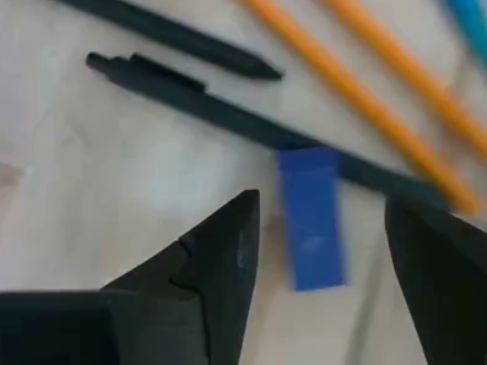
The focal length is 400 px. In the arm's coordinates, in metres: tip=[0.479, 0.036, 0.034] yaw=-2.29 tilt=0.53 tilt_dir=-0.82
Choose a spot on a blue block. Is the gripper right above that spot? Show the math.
Blue block: pixel (308, 167)
Spot straight below the gripper: (321, 211)
Error right in the picture ≈ -0.005 m
Error up in the picture ≈ 0.014 m
Picture right, in the arm's axes = (cos(yaw), sin(yaw)) = (cos(-2.29), sin(-2.29)) = (-0.659, -0.752)
Picture up, in the arm's axes = (-sin(yaw), cos(yaw)) = (0.752, -0.659)
Move = error right × picture right + error up × picture up = -0.005 × (-0.659, -0.752) + 0.014 × (0.752, -0.659) = (0.014, -0.005) m
New position = tip + move = (0.479, 0.036) + (0.014, -0.005) = (0.493, 0.031) m
Distance to move = √(0.014² + (-0.005)²) = 0.015 m
Lined up (within 0.02 m)? 0.015 < 0.02, so yes
